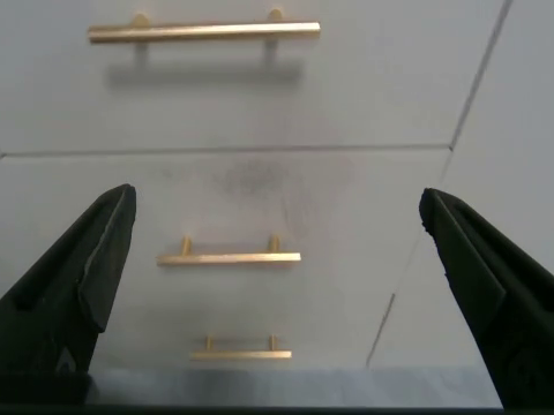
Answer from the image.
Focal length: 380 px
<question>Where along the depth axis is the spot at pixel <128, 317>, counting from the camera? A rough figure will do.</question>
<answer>It's about 49 centimetres away.</answer>
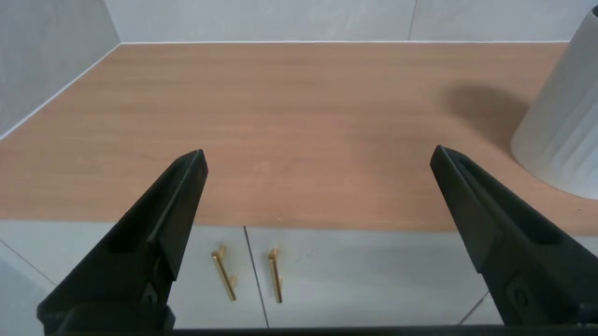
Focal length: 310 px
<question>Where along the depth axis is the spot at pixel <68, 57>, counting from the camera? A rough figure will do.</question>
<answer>It's about 66 centimetres away.</answer>
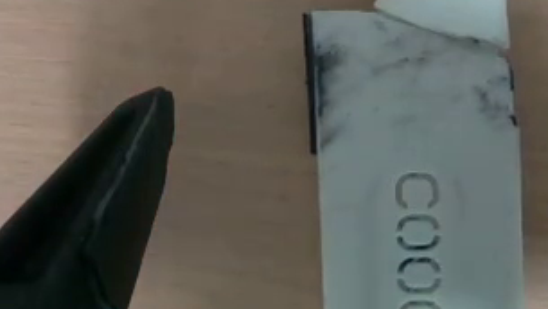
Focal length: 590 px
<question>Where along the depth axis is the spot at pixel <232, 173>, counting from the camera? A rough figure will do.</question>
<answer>It's about 14 centimetres away.</answer>
